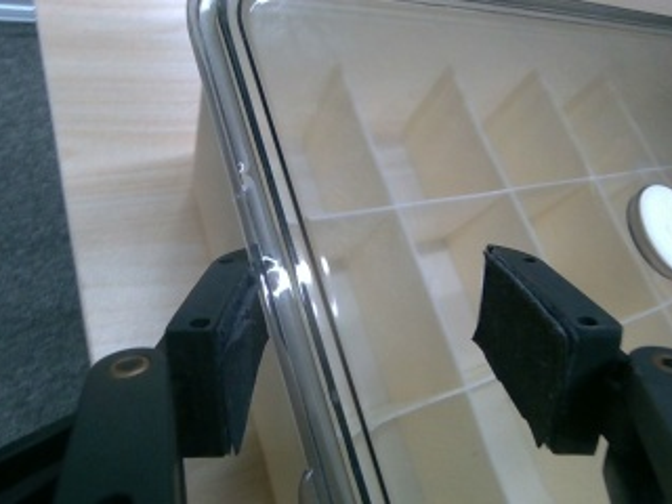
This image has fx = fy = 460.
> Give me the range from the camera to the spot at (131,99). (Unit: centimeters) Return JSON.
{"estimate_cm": 19.1}
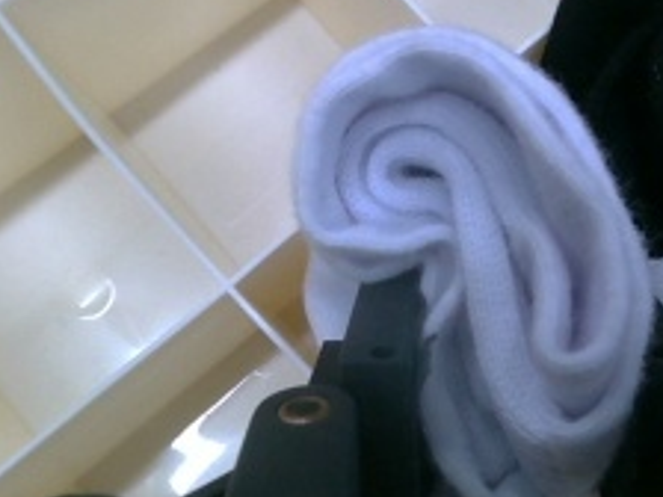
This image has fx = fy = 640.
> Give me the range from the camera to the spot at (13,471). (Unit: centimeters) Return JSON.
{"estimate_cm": 10.7}
